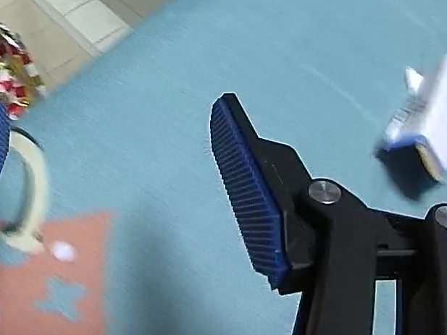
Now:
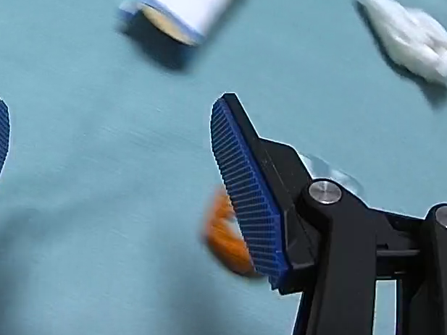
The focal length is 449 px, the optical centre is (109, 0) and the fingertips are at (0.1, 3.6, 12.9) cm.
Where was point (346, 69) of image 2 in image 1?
out of view
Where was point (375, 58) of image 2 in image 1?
out of view
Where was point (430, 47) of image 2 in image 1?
out of view
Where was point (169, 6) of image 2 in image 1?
[434, 147]
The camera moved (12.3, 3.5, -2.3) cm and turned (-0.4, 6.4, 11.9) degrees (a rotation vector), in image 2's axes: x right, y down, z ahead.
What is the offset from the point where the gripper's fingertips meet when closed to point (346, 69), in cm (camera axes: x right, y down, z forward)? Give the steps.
Same point in image 1: out of view, so can't triangulate
Estimated depth ≈ 22.8 cm
Right of the camera ≈ 13.5 cm
Down from the camera ≈ 3.9 cm
Offset = (right, down, depth) - fingertips = (13.5, 3.9, 22.8) - (0.1, 3.6, 12.9) = (13.4, 0.3, 9.9) cm
Is that point where the fingertips would close? no
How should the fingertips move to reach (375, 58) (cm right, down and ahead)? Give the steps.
Same point in image 1: out of view, so can't triangulate
Estimated depth ≈ 23.5 cm
Right of the camera ≈ 16.1 cm
Down from the camera ≈ 3.5 cm
Offset = (right, down, depth) - fingertips = (16.1, 3.5, 23.5) - (0.1, 3.6, 12.9) = (16.0, -0.1, 10.6) cm
Is that point where the fingertips would close? no
